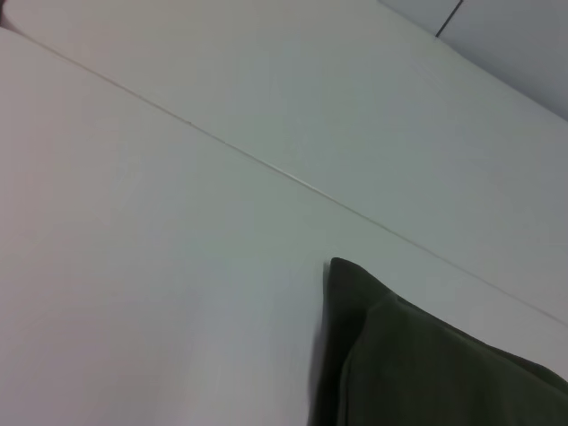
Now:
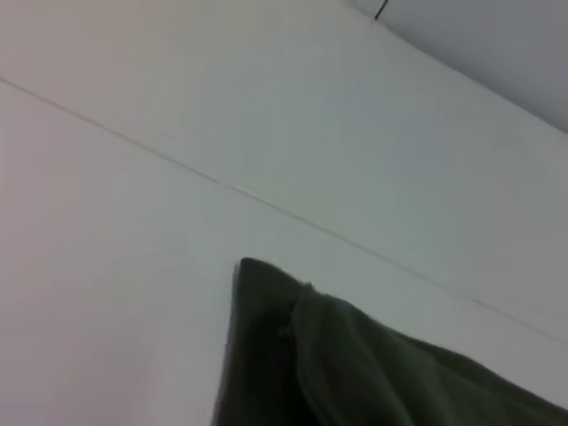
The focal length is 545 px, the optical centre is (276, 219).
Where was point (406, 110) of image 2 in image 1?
[470, 126]
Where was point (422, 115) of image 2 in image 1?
[486, 132]
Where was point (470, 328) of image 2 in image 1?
[541, 342]
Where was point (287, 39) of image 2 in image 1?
[356, 52]
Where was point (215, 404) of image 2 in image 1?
[314, 390]
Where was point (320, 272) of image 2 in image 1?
[399, 277]
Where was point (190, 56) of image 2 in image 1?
[271, 66]
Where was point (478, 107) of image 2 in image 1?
[540, 126]
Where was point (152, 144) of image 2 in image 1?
[243, 148]
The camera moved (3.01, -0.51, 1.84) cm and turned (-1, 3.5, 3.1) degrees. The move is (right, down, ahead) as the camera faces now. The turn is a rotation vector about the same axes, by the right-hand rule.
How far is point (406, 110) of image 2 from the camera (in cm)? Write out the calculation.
In image 1: (470, 126)
Lens distortion: small
Corrected for the turn = (470, 126) rotated by (1, -3.5, -3.1) degrees = (428, 109)
Parallax in x = 428 − 406 = 22 px
Pixels from centre = 428 − 276 = 152 px
Depth = (focal length × move right − pixels from centre × move ahead) ÷ parallax = (545 × 3.01 − 152 × 1.84) ÷ 22 = (1640.45 − 279.68) ÷ 22 = 1360.77 ÷ 22 = 61.9 cm
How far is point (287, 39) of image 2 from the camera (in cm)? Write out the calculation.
In image 1: (356, 52)
Lens distortion: small
Corrected for the turn = (356, 52) rotated by (1, -3.5, -3.1) degrees = (313, 39)
Parallax in x = 313 − 287 = 26 px
Pixels from centre = 313 − 276 = 37 px
Depth = (focal length × move right − pixels from centre × move ahead) ÷ parallax = (545 × 3.01 − 37 × 1.84) ÷ 26 = (1640.45 − 68.08) ÷ 26 = 1572.37 ÷ 26 = 60.5 cm
